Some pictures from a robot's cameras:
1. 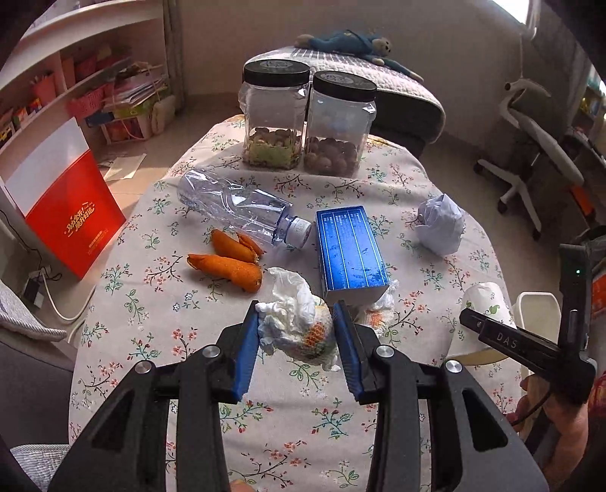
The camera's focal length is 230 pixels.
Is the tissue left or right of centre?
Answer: right
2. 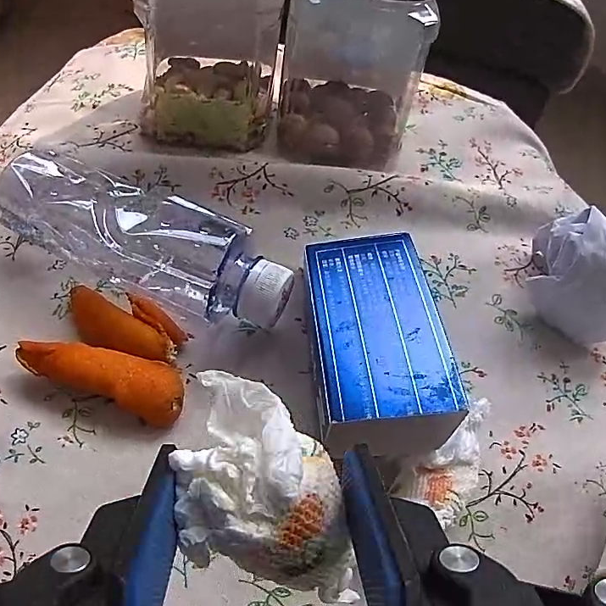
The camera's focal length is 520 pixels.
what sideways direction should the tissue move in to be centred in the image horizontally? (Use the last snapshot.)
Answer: left
